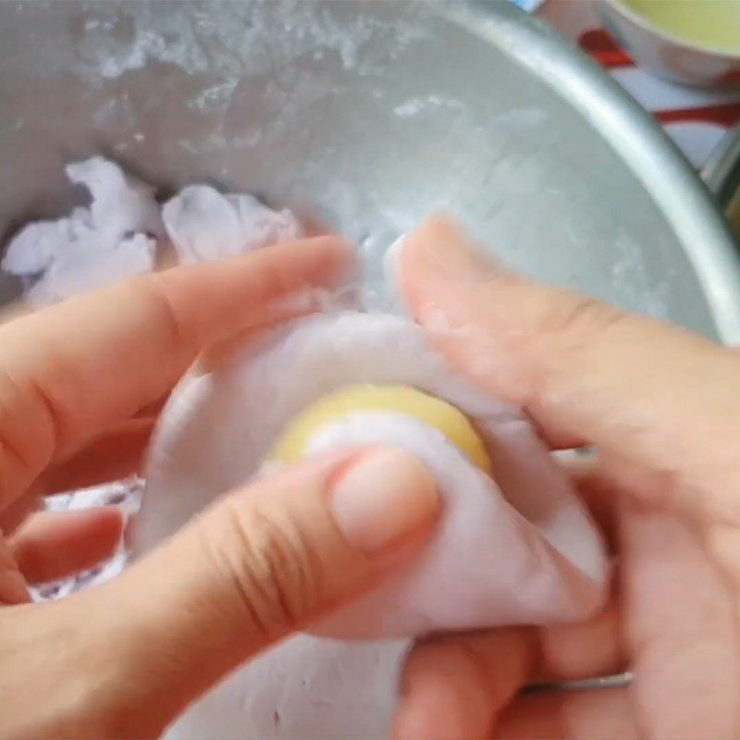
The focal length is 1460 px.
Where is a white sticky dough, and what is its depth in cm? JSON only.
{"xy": [223, 224], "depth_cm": 32.5}
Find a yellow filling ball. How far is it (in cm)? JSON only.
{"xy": [381, 403], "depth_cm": 22.7}
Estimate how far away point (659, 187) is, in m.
0.26
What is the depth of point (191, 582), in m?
0.19
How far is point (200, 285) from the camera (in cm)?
26.3
